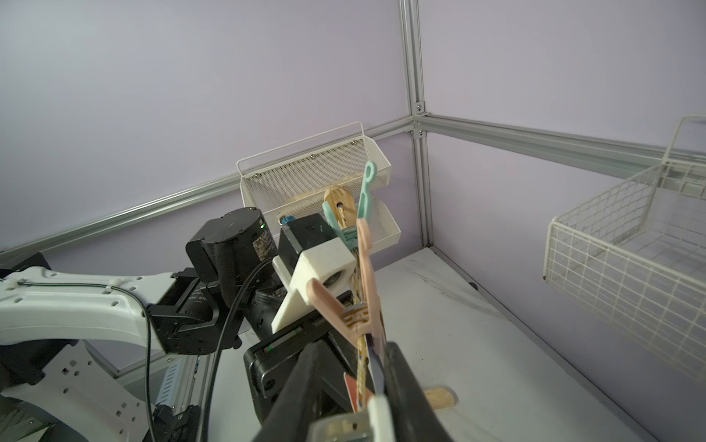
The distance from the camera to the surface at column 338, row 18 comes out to 54.9 cm.
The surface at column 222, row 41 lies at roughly 50.1 cm from the camera.
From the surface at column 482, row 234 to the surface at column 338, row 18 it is 57.4 cm.
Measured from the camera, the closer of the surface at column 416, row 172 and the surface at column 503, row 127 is the surface at column 503, row 127.
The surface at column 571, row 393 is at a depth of 43.7 cm.
